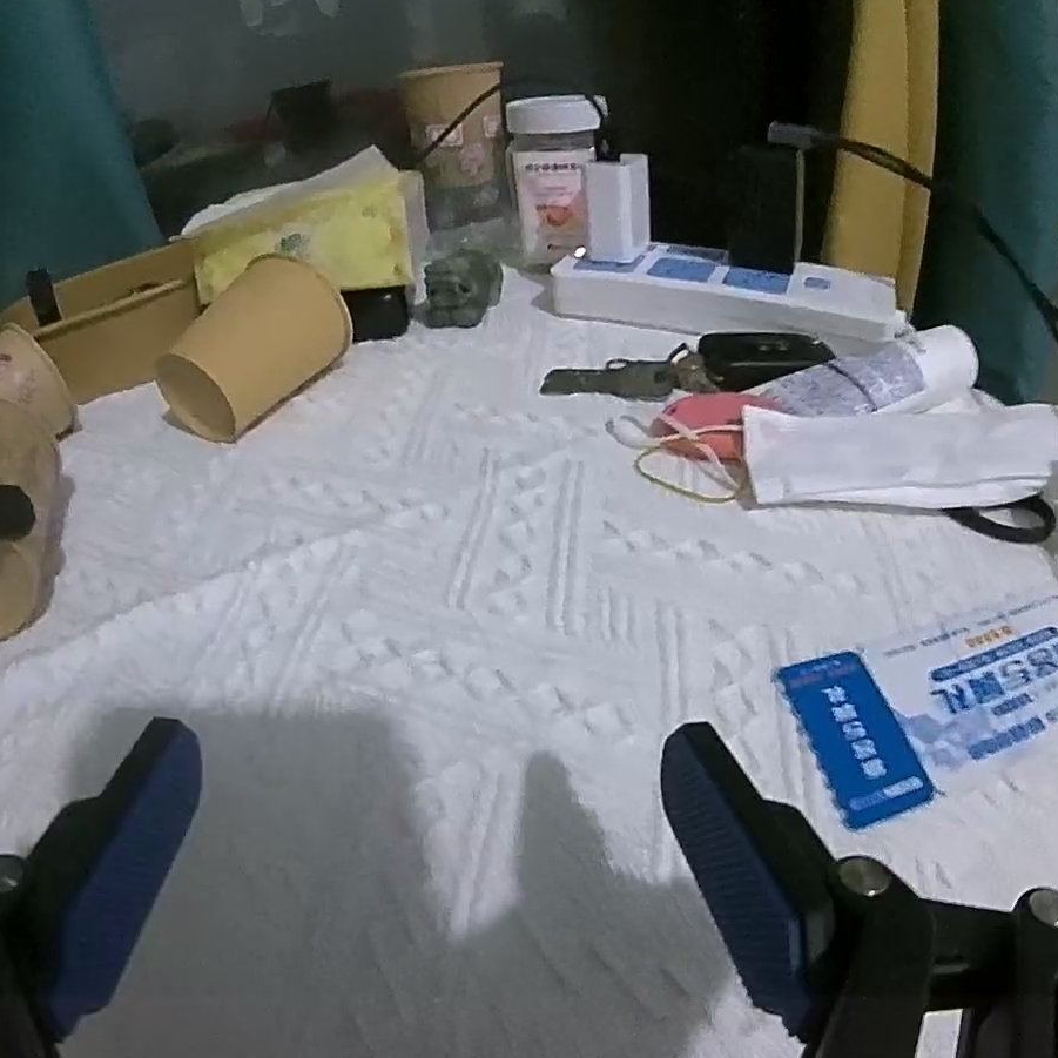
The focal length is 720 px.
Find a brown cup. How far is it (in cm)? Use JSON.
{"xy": [275, 327], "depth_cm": 32.0}
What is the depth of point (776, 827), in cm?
8.1
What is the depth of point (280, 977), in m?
0.14
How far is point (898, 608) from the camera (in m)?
0.19
